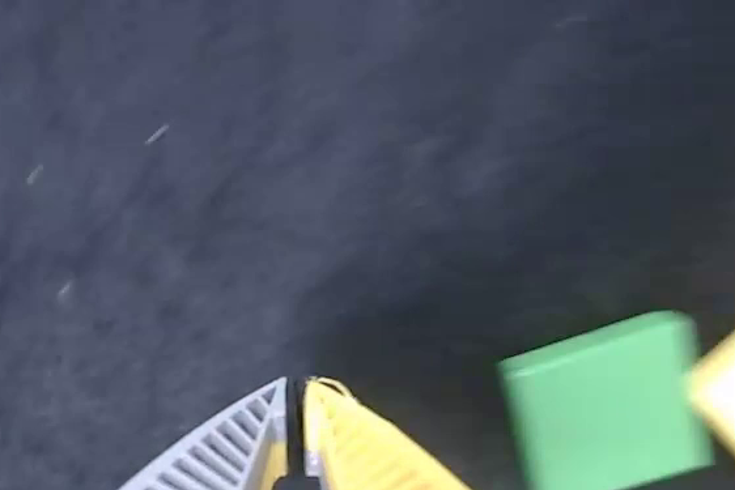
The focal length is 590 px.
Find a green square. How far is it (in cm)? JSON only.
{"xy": [604, 409], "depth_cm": 12.6}
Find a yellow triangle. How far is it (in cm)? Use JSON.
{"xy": [731, 407], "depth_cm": 13.3}
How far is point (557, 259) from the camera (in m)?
0.12
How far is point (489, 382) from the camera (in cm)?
13.4
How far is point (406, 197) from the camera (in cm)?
12.2
